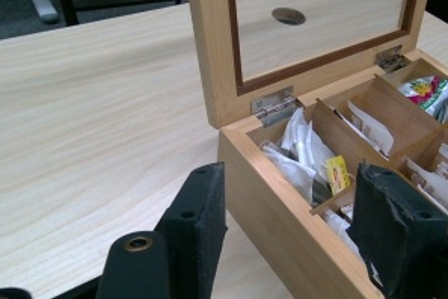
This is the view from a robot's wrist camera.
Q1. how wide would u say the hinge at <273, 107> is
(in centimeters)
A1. 2.0

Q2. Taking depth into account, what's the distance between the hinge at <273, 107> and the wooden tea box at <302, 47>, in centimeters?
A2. 5.1

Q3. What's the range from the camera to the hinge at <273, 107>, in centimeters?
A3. 23.1

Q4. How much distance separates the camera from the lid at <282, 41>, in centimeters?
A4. 22.7

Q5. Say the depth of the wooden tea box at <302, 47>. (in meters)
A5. 0.238

